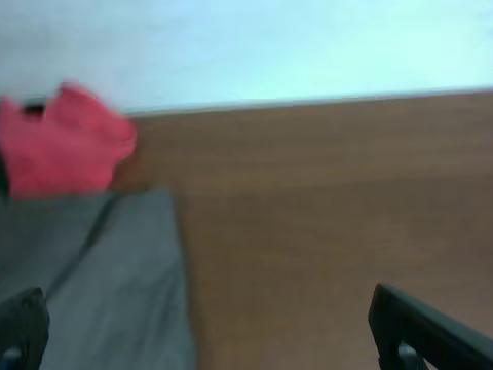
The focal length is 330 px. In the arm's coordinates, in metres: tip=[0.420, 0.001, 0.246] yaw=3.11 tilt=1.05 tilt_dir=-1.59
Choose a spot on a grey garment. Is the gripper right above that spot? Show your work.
Grey garment: at (36, 276)
Going straight down, the gripper lands: below the image
Error right in the image: about -0.171 m
Error up in the image: about 0.080 m
Image right, in the arm's axes = (cos(yaw), sin(yaw)) = (cos(3.11), sin(3.11)) = (-1.000, 0.032)
Image up, in the arm's axes = (-sin(yaw), cos(yaw)) = (-0.032, -1.000)
Move = error right * image right + error up * image up = -0.171 * (-1.000, 0.032) + 0.080 * (-0.032, -1.000) = (0.168, -0.085) m
Goal = tip + move = (0.420, 0.001) + (0.168, -0.085) = (0.588, -0.084) m
Distance to move = sqrt(0.168^2 + (-0.085)^2) = 0.188 m
Lined up (within 0.02 m)? 0.188 >= 0.02, so no
